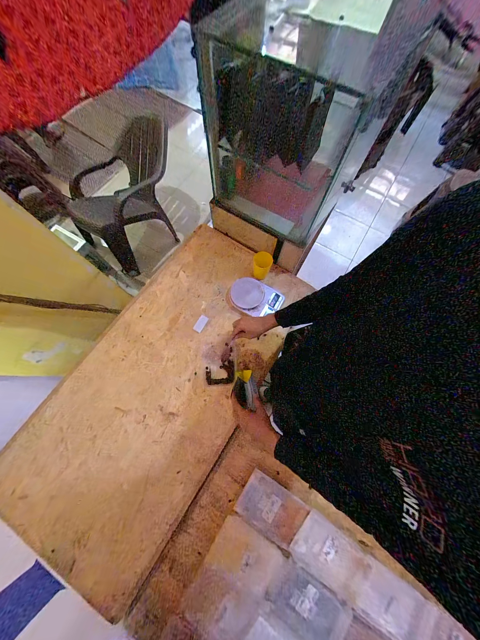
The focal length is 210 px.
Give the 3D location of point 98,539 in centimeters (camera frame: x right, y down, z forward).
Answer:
(-41.2, 64.1, 60.4)

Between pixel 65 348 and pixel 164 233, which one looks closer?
pixel 65 348

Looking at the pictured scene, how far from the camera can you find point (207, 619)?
533mm

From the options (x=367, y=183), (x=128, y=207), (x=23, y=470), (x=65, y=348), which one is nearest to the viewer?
(x=23, y=470)

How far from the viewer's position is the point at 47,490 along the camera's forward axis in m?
0.623

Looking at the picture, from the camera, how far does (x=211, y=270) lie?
83.7 cm

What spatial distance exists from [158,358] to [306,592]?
77.9 cm

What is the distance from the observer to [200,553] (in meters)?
0.580

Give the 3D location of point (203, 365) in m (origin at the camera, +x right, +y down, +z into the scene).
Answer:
(-0.129, 0.164, 0.737)

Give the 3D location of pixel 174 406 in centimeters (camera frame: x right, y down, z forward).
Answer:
(-22.2, 29.3, 69.6)

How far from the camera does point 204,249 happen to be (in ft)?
2.878

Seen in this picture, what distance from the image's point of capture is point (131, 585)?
1.894 feet

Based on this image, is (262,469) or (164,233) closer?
(262,469)

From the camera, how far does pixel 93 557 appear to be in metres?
0.590

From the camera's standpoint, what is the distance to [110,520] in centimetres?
61.9

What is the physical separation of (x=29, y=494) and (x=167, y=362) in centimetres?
53.8

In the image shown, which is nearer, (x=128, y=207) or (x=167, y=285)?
(x=167, y=285)

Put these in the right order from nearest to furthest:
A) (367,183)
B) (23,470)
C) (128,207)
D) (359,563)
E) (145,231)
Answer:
(359,563) < (23,470) < (128,207) < (145,231) < (367,183)

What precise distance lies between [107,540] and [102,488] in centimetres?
13.9

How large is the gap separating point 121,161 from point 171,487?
2113mm

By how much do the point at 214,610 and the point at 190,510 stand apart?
214 millimetres

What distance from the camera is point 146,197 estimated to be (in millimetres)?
1397

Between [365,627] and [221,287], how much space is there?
105.0 centimetres
